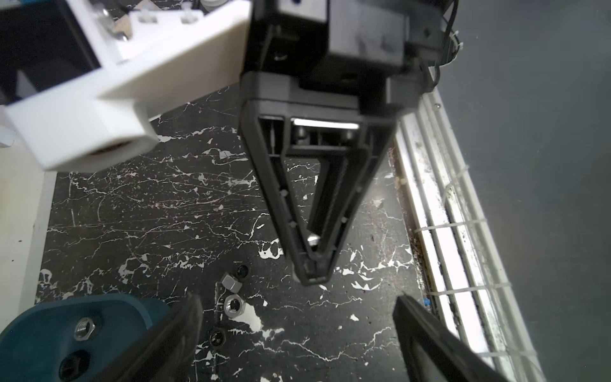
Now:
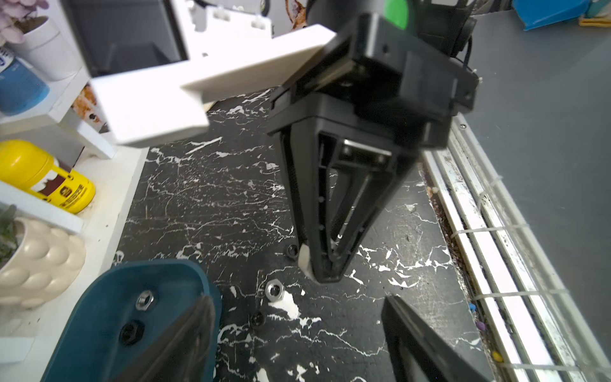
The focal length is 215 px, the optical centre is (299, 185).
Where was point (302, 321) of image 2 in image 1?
[264, 333]
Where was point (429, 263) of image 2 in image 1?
[391, 263]
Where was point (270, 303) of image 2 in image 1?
[230, 318]
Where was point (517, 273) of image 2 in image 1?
[470, 269]
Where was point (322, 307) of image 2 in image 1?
[285, 317]
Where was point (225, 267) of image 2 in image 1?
[178, 281]
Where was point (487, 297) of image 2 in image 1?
[441, 294]
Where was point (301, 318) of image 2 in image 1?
[264, 330]
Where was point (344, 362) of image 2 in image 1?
[306, 369]
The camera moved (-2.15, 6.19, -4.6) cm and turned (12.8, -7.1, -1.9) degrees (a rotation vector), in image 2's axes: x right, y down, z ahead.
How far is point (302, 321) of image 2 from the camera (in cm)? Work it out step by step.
Same point in image 1: (264, 333)
Lens distortion: small, but non-square pixels can throw off triangulation
Depth by eye ~ 26.4 cm
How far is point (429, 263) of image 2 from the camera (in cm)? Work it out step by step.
Same point in image 1: (391, 263)
Lens distortion: small
Corrected for the turn = (391, 263) rotated by (-12.8, 7.1, 1.9) degrees = (435, 336)
Shift in y = 336 - 263 = 73 px
Pixels from centre = 336 - 185 = 151 px
Depth = (focal length * move down - pixels from centre * move ahead) / shift = (215 * 6.19 - 151 * (-4.6)) / 73 = (1330.85 - (-694.6)) / 73 = 2025.45 / 73 = 27.7 cm
